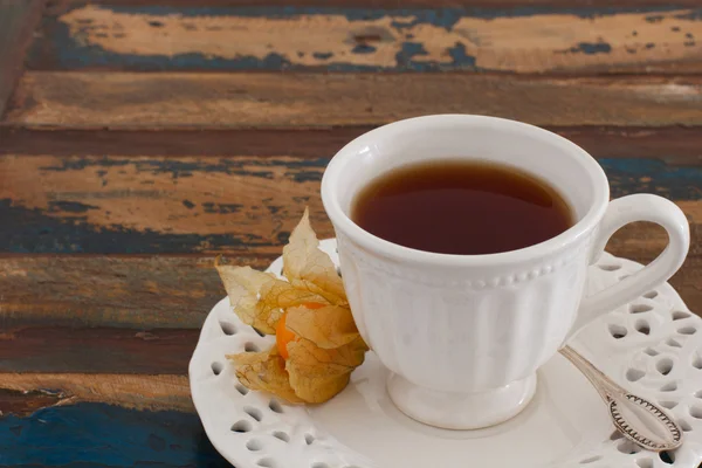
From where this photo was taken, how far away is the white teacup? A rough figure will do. About 18 inches.
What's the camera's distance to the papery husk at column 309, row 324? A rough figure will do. About 20 inches.
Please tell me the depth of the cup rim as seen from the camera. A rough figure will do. About 17 inches.
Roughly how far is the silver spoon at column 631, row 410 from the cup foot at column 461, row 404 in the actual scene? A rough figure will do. About 2 inches.
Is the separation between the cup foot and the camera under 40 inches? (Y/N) Y.
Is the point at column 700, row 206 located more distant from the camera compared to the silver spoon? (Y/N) Y.
